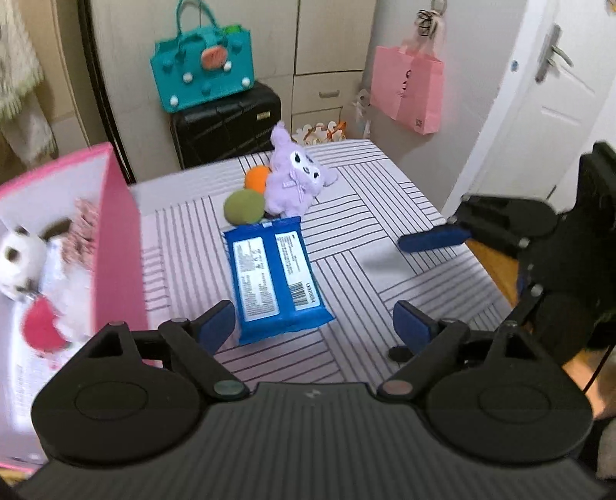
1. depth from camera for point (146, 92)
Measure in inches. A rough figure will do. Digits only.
29
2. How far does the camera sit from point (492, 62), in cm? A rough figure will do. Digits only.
56
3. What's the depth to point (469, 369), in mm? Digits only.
62
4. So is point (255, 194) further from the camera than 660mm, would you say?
No.
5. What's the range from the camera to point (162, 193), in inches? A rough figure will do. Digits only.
13
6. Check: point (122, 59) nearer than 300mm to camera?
No.
